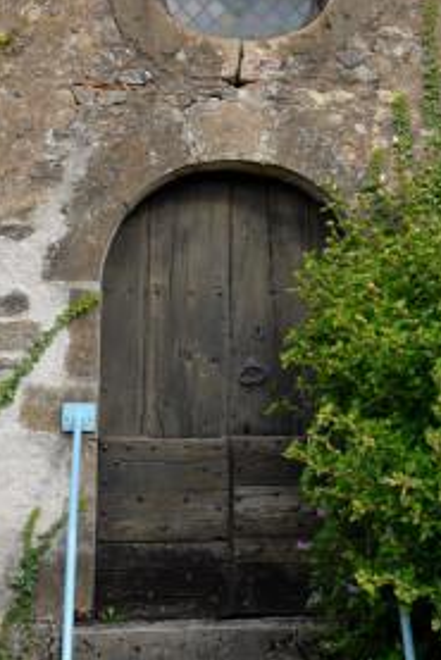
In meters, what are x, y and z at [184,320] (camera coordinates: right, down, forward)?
(-0.17, -0.05, 6.34)

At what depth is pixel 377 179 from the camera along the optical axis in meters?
6.13

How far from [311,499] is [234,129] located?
192cm

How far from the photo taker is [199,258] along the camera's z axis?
20.9ft

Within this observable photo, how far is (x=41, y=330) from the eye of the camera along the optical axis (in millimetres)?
6027

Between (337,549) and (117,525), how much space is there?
1195 millimetres

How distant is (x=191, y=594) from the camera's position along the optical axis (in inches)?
242

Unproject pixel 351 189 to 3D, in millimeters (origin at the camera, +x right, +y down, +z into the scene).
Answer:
(610, -653, 6225)

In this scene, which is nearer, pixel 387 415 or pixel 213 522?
pixel 387 415

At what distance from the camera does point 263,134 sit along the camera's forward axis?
6.23 metres

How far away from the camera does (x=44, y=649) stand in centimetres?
572

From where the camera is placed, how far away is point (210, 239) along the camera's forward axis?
639 cm

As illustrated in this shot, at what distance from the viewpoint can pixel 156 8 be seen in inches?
249

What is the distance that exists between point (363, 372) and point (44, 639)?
5.95 feet

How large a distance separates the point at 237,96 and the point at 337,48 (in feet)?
1.80

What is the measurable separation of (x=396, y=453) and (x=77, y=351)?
179cm

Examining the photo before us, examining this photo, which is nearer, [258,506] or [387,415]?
[387,415]

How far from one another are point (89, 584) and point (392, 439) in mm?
1733

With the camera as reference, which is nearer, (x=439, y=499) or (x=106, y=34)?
(x=439, y=499)

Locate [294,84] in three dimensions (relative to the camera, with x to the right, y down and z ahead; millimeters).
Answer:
(352, -1162, 6300)

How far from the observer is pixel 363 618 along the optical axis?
517cm
